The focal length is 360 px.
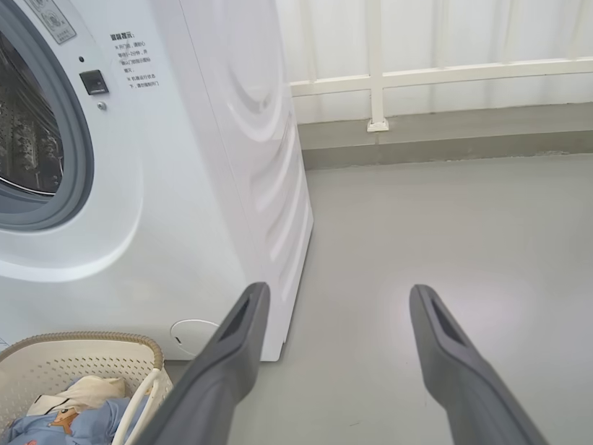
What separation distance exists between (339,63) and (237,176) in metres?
0.87

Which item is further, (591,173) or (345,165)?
(345,165)

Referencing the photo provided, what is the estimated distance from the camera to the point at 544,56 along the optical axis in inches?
39.47

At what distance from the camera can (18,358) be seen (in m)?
0.54

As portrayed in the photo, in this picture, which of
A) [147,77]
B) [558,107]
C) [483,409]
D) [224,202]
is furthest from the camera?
[558,107]

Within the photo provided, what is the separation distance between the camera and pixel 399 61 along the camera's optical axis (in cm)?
113.0

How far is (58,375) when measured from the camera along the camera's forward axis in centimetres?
56.3

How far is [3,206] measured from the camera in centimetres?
49.9

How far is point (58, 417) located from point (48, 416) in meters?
0.01

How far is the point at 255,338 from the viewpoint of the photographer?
0.285 ft

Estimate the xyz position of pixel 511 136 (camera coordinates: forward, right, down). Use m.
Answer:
(0.999, 0.628, -0.254)

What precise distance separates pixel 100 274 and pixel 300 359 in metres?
0.32

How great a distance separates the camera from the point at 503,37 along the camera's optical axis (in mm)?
1024

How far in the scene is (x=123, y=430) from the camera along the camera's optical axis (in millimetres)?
381

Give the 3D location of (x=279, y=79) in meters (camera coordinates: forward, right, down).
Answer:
(0.639, -0.027, -0.250)

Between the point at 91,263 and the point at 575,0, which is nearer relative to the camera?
the point at 91,263

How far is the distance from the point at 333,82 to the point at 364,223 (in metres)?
0.51

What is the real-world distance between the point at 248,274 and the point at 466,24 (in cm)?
104.4

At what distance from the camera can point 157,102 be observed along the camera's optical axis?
1.127ft

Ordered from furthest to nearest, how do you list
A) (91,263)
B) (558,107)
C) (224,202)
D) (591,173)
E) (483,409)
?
(558,107), (591,173), (91,263), (224,202), (483,409)

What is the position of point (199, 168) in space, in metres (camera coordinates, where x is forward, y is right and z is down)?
(0.376, -0.097, -0.054)

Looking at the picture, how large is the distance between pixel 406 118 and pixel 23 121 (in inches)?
41.33

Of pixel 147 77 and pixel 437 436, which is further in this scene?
pixel 437 436
